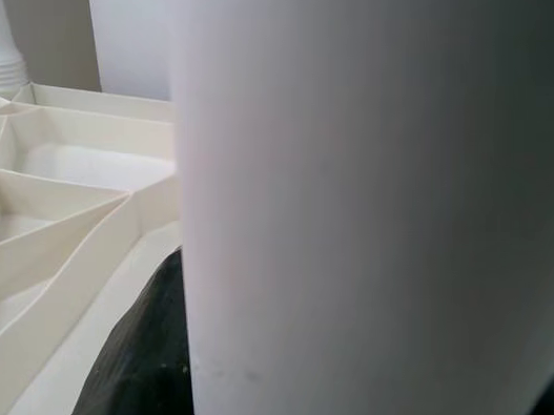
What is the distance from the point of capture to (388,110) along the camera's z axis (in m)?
0.045

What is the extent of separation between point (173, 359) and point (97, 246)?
0.195 meters

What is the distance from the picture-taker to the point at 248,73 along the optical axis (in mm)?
48

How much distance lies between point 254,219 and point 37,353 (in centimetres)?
17.4

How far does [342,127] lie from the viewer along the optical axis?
0.154ft

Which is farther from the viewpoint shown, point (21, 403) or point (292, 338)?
point (21, 403)

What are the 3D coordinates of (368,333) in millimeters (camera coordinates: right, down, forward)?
(12, 16, 56)

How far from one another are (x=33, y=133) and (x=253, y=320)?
1.202 feet

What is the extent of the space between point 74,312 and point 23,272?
4.2cm

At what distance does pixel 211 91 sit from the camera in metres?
0.052

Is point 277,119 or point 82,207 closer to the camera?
point 277,119

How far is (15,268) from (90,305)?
49 mm

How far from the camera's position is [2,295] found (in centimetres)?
20.9

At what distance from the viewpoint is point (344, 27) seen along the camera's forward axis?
43 mm

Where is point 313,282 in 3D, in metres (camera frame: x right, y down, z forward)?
(0.005, 0.009, 0.054)

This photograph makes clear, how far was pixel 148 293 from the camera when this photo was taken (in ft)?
0.248

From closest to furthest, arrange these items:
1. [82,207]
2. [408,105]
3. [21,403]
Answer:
1. [408,105]
2. [21,403]
3. [82,207]

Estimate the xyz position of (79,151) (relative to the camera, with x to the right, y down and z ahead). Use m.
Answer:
(-0.166, -0.047, 0.351)

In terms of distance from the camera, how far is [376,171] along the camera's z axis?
1.89 inches

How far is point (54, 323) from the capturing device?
0.195m

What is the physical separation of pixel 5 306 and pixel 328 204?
0.214m

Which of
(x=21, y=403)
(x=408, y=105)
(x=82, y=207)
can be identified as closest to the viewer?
(x=408, y=105)

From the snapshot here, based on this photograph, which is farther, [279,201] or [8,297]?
[8,297]
